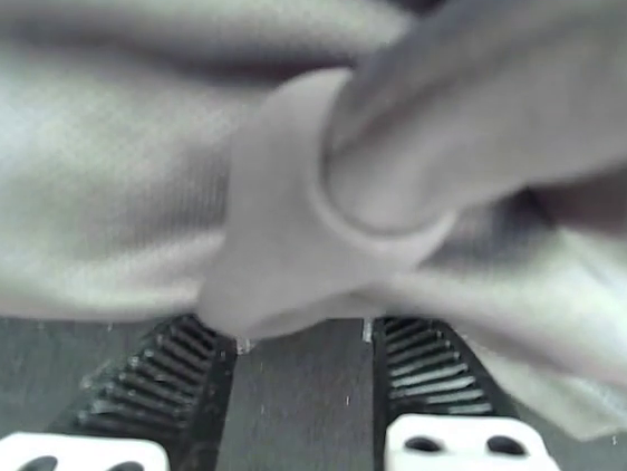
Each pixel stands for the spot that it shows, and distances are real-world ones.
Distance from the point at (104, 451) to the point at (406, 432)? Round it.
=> 2in.
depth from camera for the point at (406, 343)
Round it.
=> 5in.
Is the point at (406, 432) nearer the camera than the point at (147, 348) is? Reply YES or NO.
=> YES.
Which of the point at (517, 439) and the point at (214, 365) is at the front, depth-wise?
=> The point at (517, 439).
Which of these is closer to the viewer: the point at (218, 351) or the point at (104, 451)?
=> The point at (104, 451).
